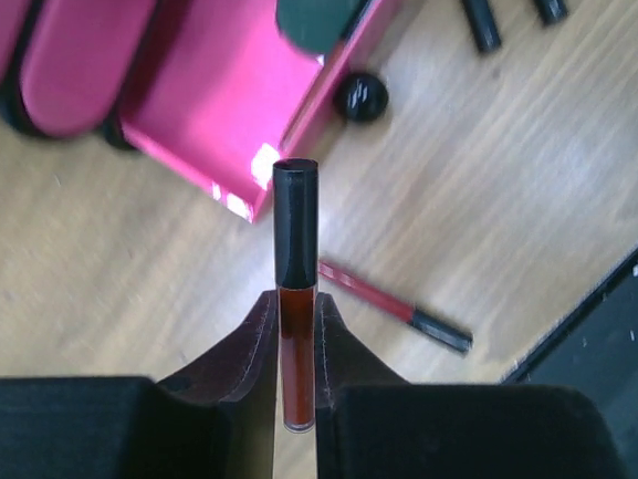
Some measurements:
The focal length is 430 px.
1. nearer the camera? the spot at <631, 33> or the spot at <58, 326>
The spot at <631, 33>
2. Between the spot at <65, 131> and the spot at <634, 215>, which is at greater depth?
The spot at <634, 215>
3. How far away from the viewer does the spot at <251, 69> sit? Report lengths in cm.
25.7 cm
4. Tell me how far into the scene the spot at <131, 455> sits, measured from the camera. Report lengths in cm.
3.7 cm
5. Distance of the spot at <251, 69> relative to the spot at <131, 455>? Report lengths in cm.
25.1 cm
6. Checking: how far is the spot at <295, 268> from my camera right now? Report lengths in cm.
12.2 cm
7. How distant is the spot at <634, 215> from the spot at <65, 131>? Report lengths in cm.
29.2 cm
